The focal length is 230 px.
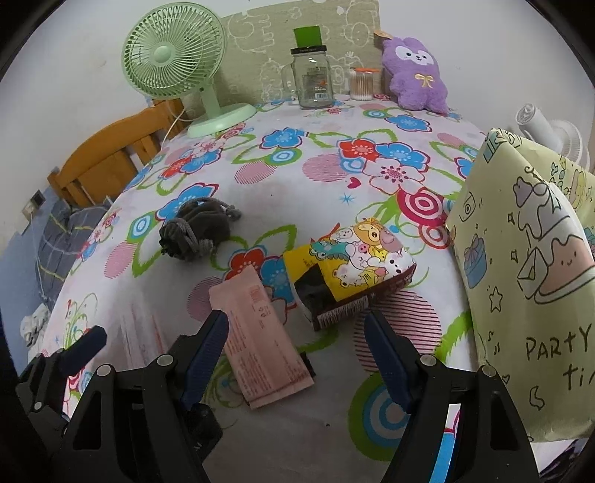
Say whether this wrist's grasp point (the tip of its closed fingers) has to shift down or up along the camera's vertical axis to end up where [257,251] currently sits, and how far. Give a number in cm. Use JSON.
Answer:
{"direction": "up", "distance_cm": 3.9}

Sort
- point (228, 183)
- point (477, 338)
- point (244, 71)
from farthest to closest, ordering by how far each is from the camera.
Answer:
1. point (244, 71)
2. point (228, 183)
3. point (477, 338)

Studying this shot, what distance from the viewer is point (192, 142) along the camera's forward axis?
402 millimetres

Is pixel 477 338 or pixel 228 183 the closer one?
pixel 477 338

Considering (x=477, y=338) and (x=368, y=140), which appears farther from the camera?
(x=368, y=140)

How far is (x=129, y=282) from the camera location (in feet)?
0.61

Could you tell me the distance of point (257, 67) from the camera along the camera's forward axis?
1.412ft

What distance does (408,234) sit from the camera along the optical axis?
0.549ft

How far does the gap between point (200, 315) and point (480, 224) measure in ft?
0.64

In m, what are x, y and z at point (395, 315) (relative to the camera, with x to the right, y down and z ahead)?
(0.063, 0.038, 0.131)

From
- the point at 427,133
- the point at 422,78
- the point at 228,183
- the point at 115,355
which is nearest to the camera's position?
the point at 115,355

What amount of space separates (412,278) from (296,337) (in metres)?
0.09

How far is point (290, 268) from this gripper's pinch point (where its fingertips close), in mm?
29

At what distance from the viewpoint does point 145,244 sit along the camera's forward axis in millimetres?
219

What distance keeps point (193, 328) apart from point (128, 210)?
258 millimetres

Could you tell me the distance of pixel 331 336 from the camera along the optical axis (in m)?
0.13

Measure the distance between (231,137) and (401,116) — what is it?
317 millimetres

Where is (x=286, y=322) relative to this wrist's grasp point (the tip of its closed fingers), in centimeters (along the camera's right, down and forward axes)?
(-0.7, 0.6, 1.2)

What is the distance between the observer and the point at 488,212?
0.297 feet

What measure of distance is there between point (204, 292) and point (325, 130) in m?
0.29

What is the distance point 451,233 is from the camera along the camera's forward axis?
139mm

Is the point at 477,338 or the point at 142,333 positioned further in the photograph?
the point at 142,333

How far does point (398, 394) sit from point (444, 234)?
14.5cm

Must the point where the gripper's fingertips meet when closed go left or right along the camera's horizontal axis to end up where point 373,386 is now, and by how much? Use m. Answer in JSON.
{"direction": "right", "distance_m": 0.042}

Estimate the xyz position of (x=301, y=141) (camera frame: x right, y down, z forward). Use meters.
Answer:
(0.008, -0.161, 0.299)

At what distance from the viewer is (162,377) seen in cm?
6.1

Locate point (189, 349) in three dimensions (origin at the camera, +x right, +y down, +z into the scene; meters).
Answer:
(-0.042, 0.037, 0.079)
